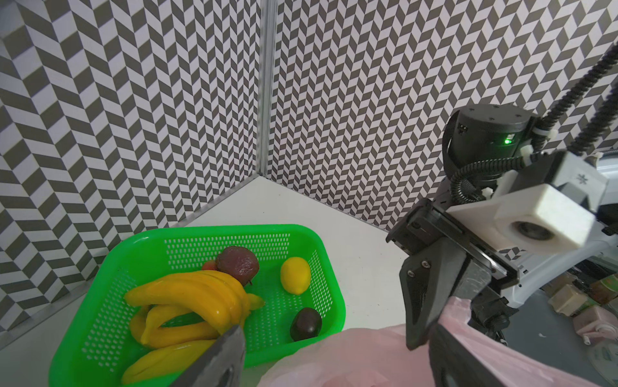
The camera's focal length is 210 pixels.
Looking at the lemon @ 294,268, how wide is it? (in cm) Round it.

approx. 7 cm

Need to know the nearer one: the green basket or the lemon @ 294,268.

the green basket

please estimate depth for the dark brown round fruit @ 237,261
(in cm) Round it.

approx. 43 cm

